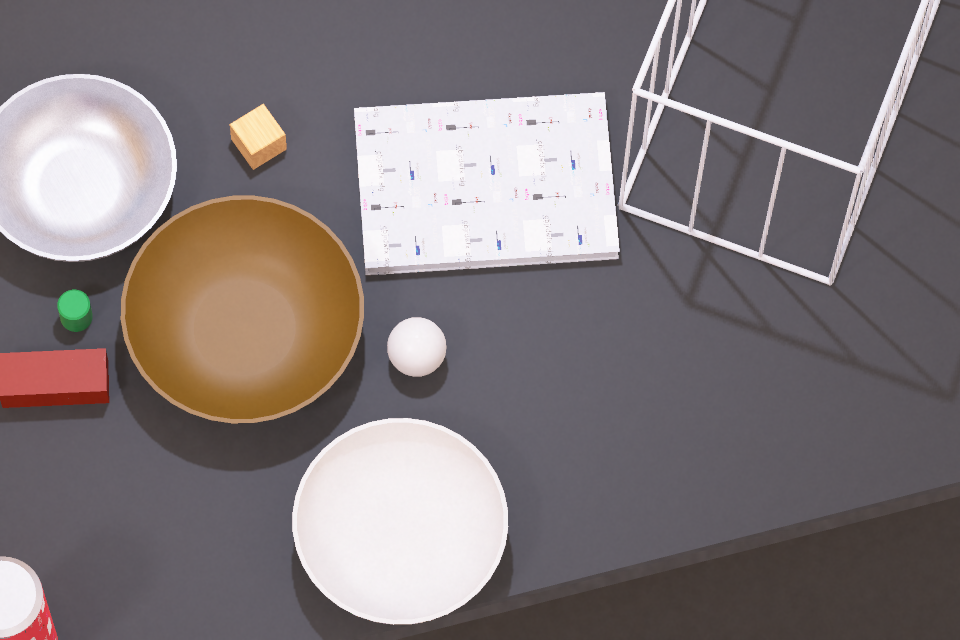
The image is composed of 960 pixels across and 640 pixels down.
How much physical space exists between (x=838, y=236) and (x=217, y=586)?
0.489m

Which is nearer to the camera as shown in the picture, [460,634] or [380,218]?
[380,218]

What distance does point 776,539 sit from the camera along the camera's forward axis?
2.700 metres

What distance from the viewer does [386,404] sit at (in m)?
2.709

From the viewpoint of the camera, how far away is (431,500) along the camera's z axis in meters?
2.681

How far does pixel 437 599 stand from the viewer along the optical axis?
264.8 cm

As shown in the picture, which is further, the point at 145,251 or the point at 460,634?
the point at 460,634

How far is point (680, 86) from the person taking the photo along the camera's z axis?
2793 mm

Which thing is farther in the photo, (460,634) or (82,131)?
(460,634)

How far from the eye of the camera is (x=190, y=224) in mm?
2716

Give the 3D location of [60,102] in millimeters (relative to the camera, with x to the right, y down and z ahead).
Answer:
(-288, -149, 2760)

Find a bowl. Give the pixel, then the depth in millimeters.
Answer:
(82, 167), 2761 millimeters

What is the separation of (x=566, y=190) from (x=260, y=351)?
0.778 ft

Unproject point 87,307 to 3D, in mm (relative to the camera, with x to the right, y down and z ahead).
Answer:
(-264, -8, 2702)

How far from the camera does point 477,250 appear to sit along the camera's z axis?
2.733 meters

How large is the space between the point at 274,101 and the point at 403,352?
0.220 metres

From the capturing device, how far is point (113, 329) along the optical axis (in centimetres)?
272.4

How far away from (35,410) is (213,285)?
14.8 centimetres
